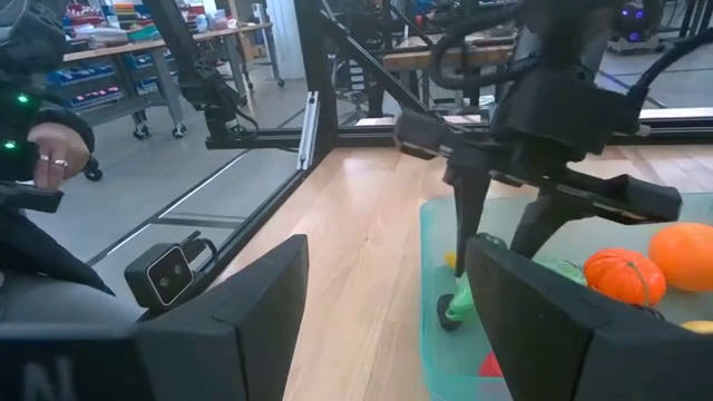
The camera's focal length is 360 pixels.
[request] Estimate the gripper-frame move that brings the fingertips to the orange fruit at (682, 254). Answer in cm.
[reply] right: 23.7cm, down: 8.0cm, forward: 14.3cm
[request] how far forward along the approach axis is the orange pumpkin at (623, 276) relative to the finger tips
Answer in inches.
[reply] 5.3in
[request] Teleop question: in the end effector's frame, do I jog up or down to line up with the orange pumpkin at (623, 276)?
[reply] down
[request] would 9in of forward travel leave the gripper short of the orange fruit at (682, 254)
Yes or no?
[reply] no
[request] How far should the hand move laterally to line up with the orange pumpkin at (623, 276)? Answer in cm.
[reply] right: 19.0cm
